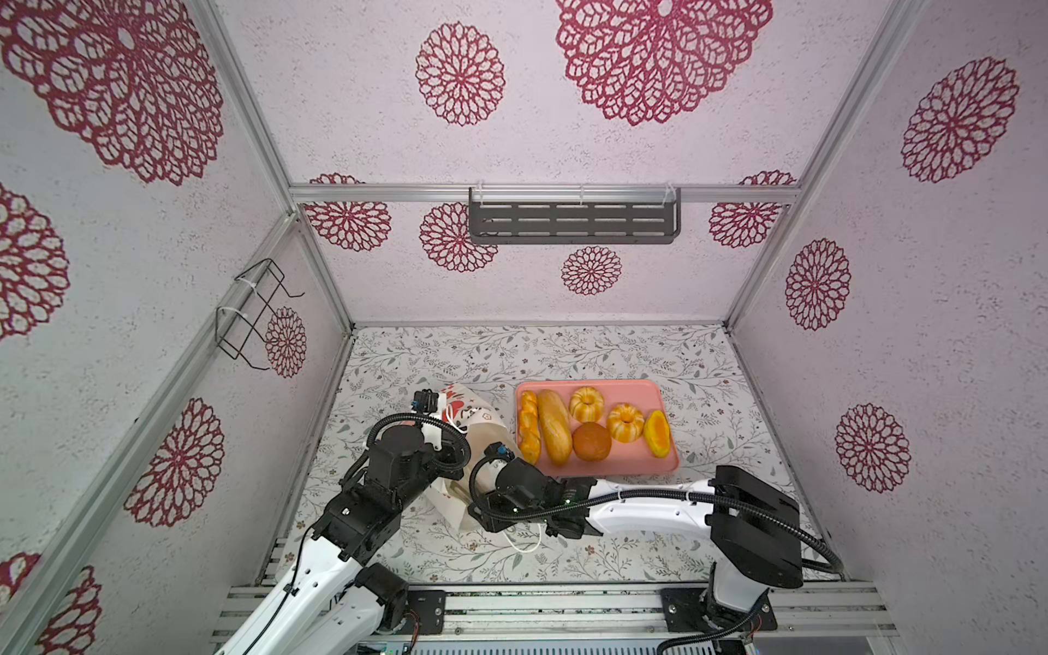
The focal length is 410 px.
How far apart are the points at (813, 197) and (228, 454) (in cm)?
136.6
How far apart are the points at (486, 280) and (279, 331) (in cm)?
53.8
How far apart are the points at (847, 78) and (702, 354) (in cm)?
66.3
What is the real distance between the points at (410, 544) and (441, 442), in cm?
33.5
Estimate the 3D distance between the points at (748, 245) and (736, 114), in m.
0.359
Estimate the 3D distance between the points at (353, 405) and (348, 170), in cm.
56.6
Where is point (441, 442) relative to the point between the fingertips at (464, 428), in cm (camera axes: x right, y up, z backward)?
-2.2, -0.6, 10.2
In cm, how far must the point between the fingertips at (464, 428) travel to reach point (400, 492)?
20.0
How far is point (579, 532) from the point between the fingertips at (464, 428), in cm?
27.2
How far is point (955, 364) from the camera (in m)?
0.640
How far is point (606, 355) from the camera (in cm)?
116.6
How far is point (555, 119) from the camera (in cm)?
84.3
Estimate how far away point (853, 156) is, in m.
0.828
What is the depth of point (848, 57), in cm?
76.2
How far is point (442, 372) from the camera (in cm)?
112.2
